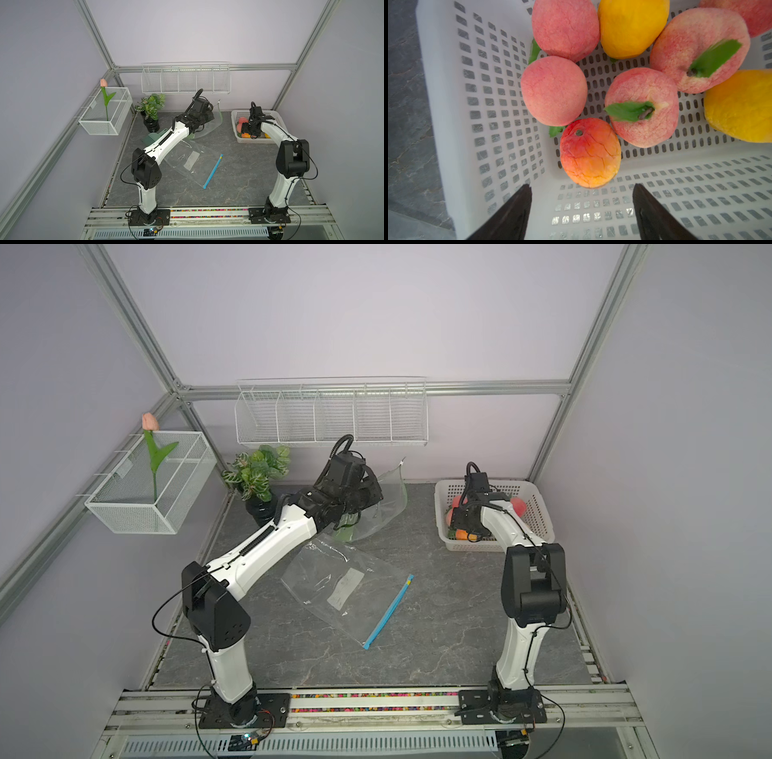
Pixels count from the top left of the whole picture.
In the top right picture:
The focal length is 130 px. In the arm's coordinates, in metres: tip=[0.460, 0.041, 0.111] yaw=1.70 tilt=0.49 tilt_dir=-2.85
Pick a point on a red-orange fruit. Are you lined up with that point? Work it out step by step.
Red-orange fruit: at (590, 153)
Spot straight below the gripper: (584, 178)
Offset right in the picture ≈ 0.006 m
Offset up in the picture ≈ 0.021 m
Picture right, in the arm's axes = (cos(yaw), sin(yaw)) = (cos(1.70), sin(1.70)) = (-0.129, 0.992)
Picture up, in the arm's axes = (-sin(yaw), cos(yaw)) = (-0.992, -0.129)
Move = offset right × picture right + offset up × picture up = 0.006 × (-0.129, 0.992) + 0.021 × (-0.992, -0.129) = (-0.022, 0.003) m
Target = tip + move = (0.460, 0.041) + (-0.022, 0.003) = (0.438, 0.044) m
Length of the move = √((-0.022)² + 0.003²) = 0.022 m
Lined up (within 0.02 m)? 0.022 ≥ 0.02, so no
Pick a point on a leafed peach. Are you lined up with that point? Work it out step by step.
Leafed peach: at (642, 107)
Spot straight below the gripper: (584, 178)
Offset right in the picture ≈ 0.050 m
Offset up in the picture ≈ 0.059 m
Picture right, in the arm's axes = (cos(yaw), sin(yaw)) = (cos(1.70), sin(1.70)) = (-0.129, 0.992)
Picture up, in the arm's axes = (-sin(yaw), cos(yaw)) = (-0.992, -0.129)
Move = offset right × picture right + offset up × picture up = 0.050 × (-0.129, 0.992) + 0.059 × (-0.992, -0.129) = (-0.065, 0.042) m
Target = tip + move = (0.460, 0.041) + (-0.065, 0.042) = (0.395, 0.083) m
Length of the move = √((-0.065)² + 0.042²) = 0.077 m
Lined up (within 0.02 m)? 0.077 ≥ 0.02, so no
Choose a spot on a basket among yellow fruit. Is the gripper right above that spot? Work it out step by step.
Basket among yellow fruit: at (631, 25)
Spot straight below the gripper: (584, 178)
Offset right in the picture ≈ 0.041 m
Offset up in the picture ≈ 0.128 m
Picture right, in the arm's axes = (cos(yaw), sin(yaw)) = (cos(1.70), sin(1.70)) = (-0.129, 0.992)
Picture up, in the arm's axes = (-sin(yaw), cos(yaw)) = (-0.992, -0.129)
Move = offset right × picture right + offset up × picture up = 0.041 × (-0.129, 0.992) + 0.128 × (-0.992, -0.129) = (-0.132, 0.024) m
Target = tip + move = (0.460, 0.041) + (-0.132, 0.024) = (0.328, 0.065) m
Length of the move = √((-0.132)² + 0.024²) = 0.134 m
Lined up (within 0.02 m)? 0.134 ≥ 0.02, so no
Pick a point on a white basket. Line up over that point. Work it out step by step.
White basket: at (450, 103)
Spot straight below the gripper: (584, 178)
Offset right in the picture ≈ -0.094 m
Offset up in the picture ≈ 0.059 m
Picture right, in the arm's axes = (cos(yaw), sin(yaw)) = (cos(1.70), sin(1.70)) = (-0.129, 0.992)
Picture up, in the arm's axes = (-sin(yaw), cos(yaw)) = (-0.992, -0.129)
Move = offset right × picture right + offset up × picture up = -0.094 × (-0.129, 0.992) + 0.059 × (-0.992, -0.129) = (-0.046, -0.101) m
Target = tip + move = (0.460, 0.041) + (-0.046, -0.101) = (0.414, -0.060) m
Length of the move = √((-0.046)² + (-0.101)²) = 0.111 m
Lined up to begin with (within 0.02 m)? 0.111 ≥ 0.02, so no
